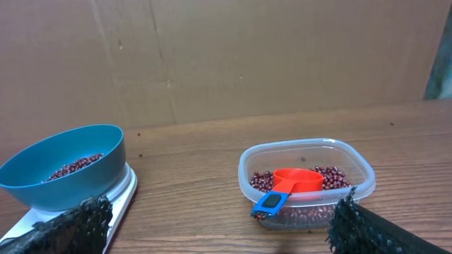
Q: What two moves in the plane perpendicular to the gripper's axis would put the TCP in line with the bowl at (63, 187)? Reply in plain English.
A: Go 20cm left and 12cm down.
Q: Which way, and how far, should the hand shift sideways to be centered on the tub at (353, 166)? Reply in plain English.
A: Looks like 17cm right.
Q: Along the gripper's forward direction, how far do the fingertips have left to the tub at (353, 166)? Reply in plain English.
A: Close to 18cm.
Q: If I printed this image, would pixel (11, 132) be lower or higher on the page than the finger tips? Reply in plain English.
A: In the image, pixel (11, 132) appears higher than the finger tips.
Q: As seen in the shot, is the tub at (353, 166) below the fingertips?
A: No.
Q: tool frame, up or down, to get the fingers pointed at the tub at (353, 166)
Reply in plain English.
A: Go down.
